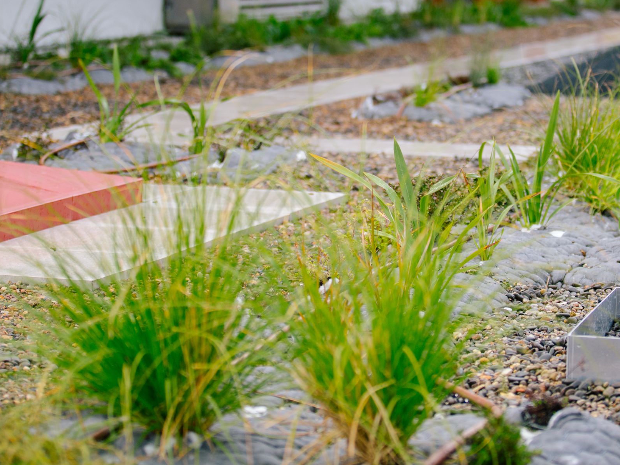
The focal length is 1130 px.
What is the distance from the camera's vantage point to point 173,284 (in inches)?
95.5

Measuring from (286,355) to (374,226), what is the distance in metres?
1.05

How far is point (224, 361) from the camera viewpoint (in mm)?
2280

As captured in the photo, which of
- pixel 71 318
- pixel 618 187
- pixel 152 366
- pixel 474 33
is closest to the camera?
pixel 152 366

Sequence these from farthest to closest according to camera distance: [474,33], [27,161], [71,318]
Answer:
1. [474,33]
2. [27,161]
3. [71,318]

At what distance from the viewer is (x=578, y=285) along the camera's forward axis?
3734 millimetres

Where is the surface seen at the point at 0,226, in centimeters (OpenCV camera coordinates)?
(-111, -2, 413)

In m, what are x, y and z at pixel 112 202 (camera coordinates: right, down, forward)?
(-0.78, -0.12, 4.54)

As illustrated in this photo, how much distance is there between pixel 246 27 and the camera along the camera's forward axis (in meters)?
10.3

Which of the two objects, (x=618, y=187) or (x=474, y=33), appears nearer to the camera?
(x=618, y=187)

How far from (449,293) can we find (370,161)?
3.16m

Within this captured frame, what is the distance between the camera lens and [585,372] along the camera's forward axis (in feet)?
9.52

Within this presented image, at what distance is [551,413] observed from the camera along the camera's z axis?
2.61 metres

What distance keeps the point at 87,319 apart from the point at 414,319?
718 mm

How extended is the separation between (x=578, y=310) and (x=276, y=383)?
51.9 inches

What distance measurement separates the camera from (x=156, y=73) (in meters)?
8.80

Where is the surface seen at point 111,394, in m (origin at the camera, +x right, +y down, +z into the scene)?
(-0.41, 0.34, 2.38)

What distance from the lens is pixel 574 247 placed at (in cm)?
410

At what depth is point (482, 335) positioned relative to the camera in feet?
10.5

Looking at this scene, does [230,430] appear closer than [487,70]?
Yes

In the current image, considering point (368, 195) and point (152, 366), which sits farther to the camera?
point (368, 195)

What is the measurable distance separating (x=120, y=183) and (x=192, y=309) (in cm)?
223

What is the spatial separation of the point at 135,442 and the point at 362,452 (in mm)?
469
